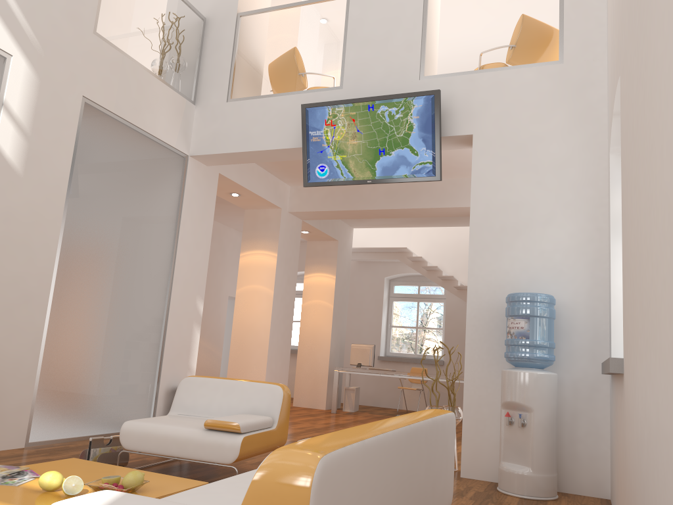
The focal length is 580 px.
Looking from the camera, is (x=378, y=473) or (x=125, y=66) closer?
(x=378, y=473)

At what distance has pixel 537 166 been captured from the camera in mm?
5057

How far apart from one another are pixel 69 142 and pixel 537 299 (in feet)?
13.4

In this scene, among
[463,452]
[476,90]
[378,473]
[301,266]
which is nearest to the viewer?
[378,473]

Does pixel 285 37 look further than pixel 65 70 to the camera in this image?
Yes

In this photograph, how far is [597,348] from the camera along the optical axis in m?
4.61

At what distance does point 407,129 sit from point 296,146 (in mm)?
1249

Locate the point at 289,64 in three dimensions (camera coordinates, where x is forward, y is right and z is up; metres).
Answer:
(6.30, -0.51, 2.04)

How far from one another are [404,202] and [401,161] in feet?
8.77

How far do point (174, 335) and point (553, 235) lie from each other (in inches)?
157

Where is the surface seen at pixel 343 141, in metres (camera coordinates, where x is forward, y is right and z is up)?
(5.65, 0.07, 1.07)

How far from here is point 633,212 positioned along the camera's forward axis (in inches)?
99.8

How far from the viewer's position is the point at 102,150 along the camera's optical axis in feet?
17.7

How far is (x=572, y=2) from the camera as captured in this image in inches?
206

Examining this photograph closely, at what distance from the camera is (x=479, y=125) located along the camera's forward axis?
5333 mm

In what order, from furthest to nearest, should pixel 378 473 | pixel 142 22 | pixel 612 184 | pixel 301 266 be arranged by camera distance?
pixel 301 266
pixel 142 22
pixel 612 184
pixel 378 473

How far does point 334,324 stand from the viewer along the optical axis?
10452mm

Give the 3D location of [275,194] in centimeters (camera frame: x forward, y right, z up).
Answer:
(840, -89, 83)

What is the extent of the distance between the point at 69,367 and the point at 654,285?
185 inches

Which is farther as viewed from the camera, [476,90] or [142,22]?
[142,22]

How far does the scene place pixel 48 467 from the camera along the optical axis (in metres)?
3.28

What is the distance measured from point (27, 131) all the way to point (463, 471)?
447 centimetres

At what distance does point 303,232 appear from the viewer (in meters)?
10.1
